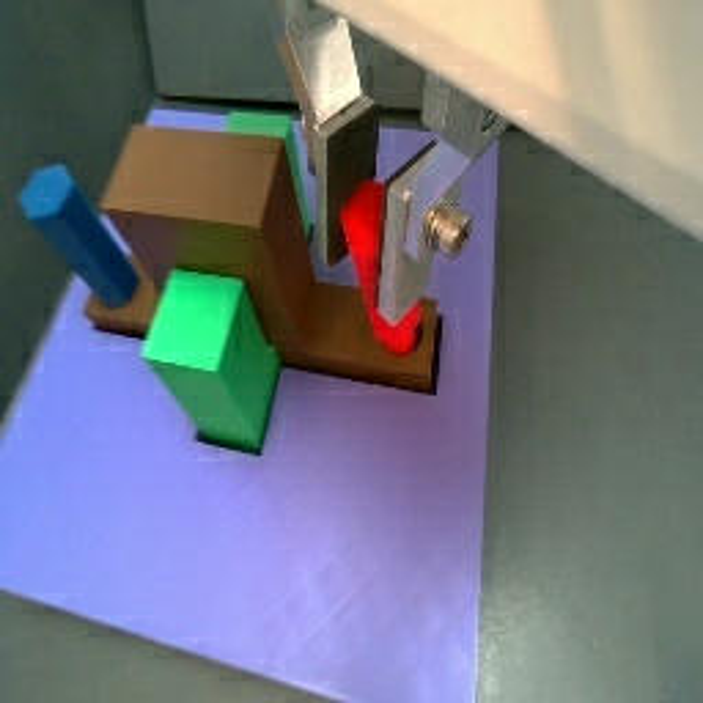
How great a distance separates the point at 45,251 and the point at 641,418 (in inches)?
15.49

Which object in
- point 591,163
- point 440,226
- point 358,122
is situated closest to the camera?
point 591,163

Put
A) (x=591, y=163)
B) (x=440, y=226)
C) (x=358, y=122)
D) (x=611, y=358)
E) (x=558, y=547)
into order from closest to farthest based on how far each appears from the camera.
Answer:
(x=591, y=163) < (x=440, y=226) < (x=358, y=122) < (x=558, y=547) < (x=611, y=358)

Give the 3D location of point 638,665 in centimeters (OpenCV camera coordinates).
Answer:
(13.6, 10.8, 19.7)

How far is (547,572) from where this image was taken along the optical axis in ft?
0.704

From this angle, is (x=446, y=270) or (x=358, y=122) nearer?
(x=358, y=122)

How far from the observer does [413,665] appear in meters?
0.159

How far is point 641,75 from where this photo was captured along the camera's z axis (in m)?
0.055

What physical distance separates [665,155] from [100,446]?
0.224 m

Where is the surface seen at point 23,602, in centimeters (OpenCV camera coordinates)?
(-17.5, 10.2, 23.3)

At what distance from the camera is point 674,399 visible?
241 mm

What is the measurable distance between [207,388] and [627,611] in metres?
0.210

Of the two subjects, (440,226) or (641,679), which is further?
(641,679)

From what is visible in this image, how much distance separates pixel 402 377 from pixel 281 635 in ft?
0.311

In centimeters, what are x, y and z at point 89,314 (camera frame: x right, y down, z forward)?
(-13.4, -1.6, 22.4)

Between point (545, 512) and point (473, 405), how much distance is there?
2.87 inches

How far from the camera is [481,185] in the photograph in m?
0.241

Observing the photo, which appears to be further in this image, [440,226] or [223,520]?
[223,520]

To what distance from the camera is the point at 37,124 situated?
0.296m

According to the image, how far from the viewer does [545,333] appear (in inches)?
10.40

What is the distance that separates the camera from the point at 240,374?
0.169m

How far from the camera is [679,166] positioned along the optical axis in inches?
2.23

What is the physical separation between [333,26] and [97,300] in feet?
0.561
